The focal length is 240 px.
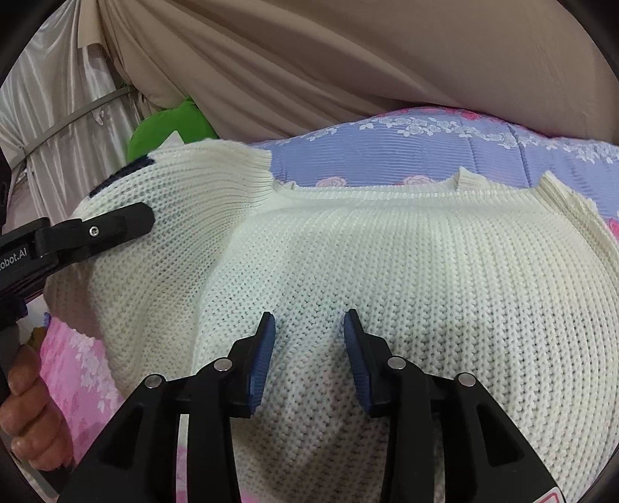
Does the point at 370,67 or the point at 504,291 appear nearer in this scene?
the point at 504,291

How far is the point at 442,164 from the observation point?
0.218 m

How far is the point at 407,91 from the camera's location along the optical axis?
1.064ft

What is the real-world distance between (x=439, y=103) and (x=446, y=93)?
0.030m

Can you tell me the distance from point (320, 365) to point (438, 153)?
25.9cm

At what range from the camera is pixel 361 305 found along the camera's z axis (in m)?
0.117

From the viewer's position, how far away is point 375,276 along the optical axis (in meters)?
0.125

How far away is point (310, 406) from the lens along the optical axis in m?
0.091

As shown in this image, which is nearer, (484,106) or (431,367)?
(431,367)

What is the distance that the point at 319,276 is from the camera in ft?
0.445

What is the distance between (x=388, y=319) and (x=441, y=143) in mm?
257

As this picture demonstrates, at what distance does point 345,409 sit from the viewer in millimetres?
86

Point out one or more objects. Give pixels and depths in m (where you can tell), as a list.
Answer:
- small cream knit sweater [425, 279]: 0.113 m
- raised sleeve [173, 201]

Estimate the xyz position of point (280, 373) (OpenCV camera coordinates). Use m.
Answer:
(-0.014, 0.054, 0.105)

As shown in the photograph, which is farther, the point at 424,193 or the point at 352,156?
the point at 352,156

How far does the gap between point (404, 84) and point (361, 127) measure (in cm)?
16.6

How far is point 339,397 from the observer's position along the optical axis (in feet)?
0.297

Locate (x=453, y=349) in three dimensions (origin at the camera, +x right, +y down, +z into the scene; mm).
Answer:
(63, 39, 86)
